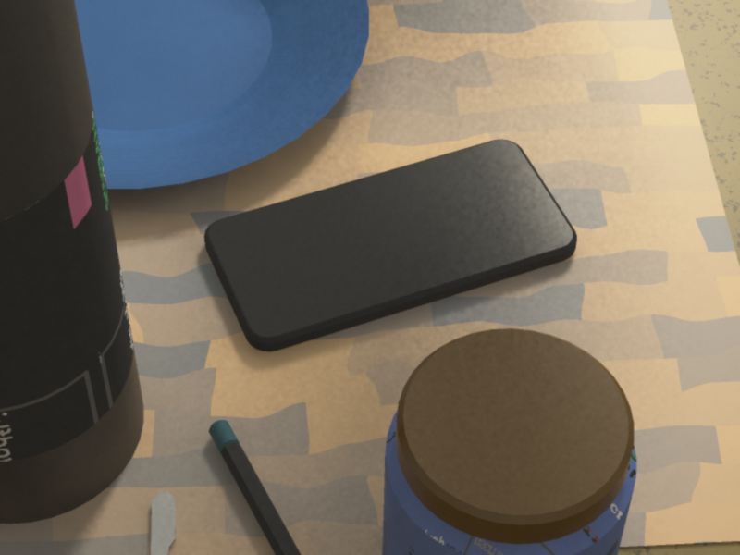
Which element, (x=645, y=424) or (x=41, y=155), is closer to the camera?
(x=41, y=155)

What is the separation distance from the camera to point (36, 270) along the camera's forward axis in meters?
0.481

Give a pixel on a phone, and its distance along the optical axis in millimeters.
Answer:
[387,243], 649 millimeters

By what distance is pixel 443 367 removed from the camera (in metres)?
0.502

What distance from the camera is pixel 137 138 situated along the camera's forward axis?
2.257 ft

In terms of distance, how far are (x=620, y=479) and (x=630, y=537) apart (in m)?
0.100

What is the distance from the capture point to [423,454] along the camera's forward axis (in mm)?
481

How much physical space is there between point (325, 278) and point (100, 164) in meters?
0.157

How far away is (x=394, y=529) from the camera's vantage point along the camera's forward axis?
1.674 feet

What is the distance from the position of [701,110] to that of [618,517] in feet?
0.905

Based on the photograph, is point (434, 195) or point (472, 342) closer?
point (472, 342)

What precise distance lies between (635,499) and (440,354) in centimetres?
12.1

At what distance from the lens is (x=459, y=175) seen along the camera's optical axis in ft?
2.210

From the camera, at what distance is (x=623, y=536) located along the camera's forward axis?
0.572 meters

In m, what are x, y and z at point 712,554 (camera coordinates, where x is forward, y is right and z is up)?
(0.569, 0.121, -0.098)

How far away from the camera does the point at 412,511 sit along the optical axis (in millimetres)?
490

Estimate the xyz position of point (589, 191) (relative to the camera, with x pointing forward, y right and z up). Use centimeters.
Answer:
(67.9, 9.3, 3.6)

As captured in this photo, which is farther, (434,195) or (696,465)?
(434,195)
